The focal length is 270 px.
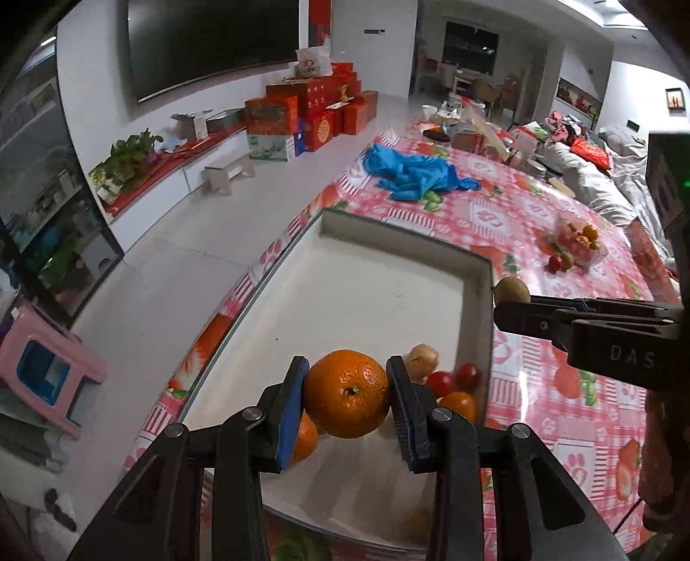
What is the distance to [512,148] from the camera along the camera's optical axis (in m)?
0.773

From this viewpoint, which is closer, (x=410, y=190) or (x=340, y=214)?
(x=340, y=214)

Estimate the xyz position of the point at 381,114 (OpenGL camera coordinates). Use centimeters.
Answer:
(41.8, 222.3, -271.7)

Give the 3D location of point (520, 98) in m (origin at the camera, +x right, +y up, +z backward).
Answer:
(3.101, 3.527, -3.018)

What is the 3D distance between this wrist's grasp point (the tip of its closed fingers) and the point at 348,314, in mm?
125

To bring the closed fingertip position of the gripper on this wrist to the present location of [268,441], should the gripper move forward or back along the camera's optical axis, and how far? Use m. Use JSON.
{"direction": "back", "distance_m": 0.062}

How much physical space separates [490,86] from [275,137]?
4.034 meters

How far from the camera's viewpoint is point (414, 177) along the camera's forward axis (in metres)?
0.404

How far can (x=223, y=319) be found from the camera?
20.8cm

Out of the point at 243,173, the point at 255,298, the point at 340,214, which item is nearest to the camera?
the point at 255,298

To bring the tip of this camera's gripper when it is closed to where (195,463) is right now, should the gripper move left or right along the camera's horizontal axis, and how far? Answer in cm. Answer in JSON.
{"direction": "left", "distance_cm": 4.7}

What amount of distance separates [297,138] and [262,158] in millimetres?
300

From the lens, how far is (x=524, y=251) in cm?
33.9

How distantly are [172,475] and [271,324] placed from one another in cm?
19.9

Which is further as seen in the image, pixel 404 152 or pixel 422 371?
pixel 404 152

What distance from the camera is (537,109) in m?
2.840

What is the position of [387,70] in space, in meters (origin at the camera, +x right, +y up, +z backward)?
(0.643, 3.571, -3.083)

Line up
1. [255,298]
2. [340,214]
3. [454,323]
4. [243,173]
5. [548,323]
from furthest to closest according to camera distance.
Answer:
1. [243,173]
2. [340,214]
3. [454,323]
4. [255,298]
5. [548,323]

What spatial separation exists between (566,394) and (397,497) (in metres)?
0.210

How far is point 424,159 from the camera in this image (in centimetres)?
44.2

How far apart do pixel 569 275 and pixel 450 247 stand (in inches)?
9.55

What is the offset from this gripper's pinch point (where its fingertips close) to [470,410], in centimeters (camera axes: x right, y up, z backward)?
(9.2, -5.0, -3.9)

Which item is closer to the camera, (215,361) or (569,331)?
(569,331)

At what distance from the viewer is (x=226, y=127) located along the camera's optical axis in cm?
140.8

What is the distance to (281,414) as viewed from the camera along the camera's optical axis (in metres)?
0.078

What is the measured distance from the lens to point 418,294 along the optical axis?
10.72 inches

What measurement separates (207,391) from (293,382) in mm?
127
